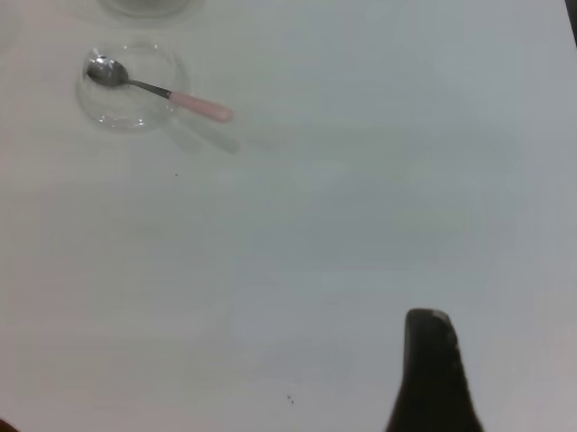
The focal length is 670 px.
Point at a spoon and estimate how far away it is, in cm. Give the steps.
Position in the image: (107, 73)
Endpoints: (89, 65), (229, 120)
Span in pixels = √((229 − 89)² + (120 − 65)²) = 150 px
True span ≈ 12.5 cm
Depth = focal length × true span / span in pixels = 670 × 12.5 / 150 = 55.8 cm
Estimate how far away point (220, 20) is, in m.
0.58
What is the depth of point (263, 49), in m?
0.57
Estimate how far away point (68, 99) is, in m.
0.53
